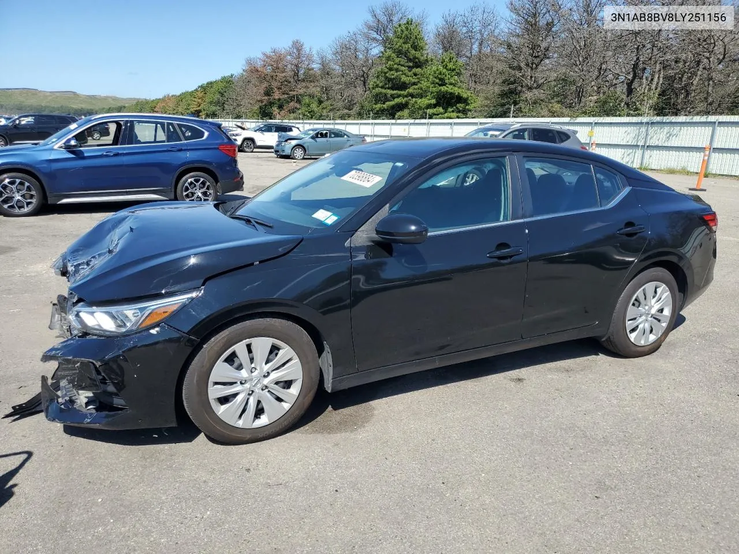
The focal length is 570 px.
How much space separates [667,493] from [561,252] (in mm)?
1617

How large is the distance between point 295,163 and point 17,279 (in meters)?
18.1

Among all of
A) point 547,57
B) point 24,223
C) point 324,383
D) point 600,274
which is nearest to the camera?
point 324,383

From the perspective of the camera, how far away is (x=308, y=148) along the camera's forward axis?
2669 centimetres

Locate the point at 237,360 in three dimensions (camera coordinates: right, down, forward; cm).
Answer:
(-70, 44, 301)

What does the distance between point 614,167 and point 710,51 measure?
29.0 meters

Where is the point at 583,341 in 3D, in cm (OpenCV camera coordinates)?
(183, 55, 484)

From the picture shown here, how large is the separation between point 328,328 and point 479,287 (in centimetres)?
103

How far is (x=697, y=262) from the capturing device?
179 inches

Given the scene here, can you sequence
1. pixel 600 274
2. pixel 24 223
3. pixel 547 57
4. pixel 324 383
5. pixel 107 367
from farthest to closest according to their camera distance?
pixel 547 57, pixel 24 223, pixel 600 274, pixel 324 383, pixel 107 367

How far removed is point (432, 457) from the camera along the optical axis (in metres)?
3.08

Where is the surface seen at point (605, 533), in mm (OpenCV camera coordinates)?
(1052, 1142, 2531)

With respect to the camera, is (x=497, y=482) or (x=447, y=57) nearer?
(x=497, y=482)

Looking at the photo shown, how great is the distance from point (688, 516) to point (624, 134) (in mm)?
23412

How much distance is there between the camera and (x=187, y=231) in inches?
139

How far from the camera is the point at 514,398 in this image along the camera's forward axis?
12.4 ft

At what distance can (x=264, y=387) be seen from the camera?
3.10 m

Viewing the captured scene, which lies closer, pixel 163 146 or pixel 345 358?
pixel 345 358

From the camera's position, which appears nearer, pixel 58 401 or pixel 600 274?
pixel 58 401

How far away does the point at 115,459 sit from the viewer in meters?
2.99

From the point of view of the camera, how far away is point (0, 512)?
8.39ft

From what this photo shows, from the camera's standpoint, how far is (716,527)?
2572 mm

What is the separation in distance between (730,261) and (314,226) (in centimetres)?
651
